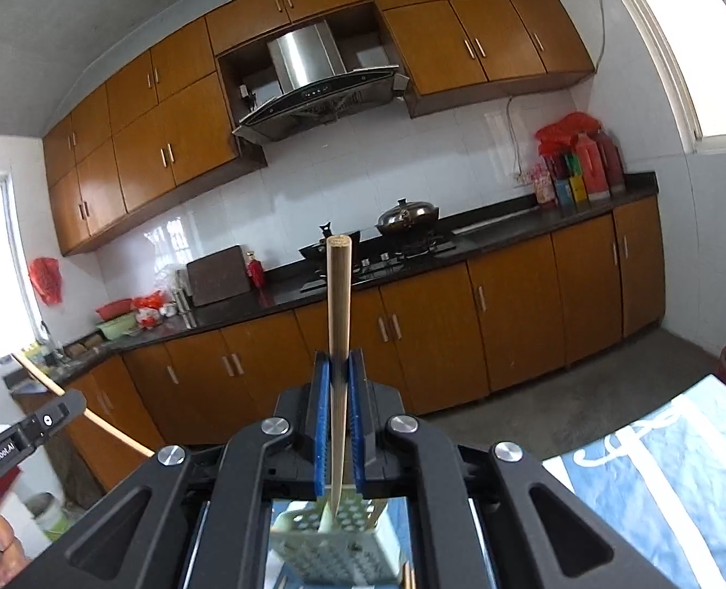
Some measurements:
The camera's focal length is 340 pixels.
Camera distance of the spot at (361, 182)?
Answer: 1.788 meters
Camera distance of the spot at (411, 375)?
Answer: 1.440 meters
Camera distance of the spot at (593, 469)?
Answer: 0.331 meters
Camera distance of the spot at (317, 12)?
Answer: 1.232 meters
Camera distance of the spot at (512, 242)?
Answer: 1.270 meters
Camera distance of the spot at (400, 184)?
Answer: 1.775 meters
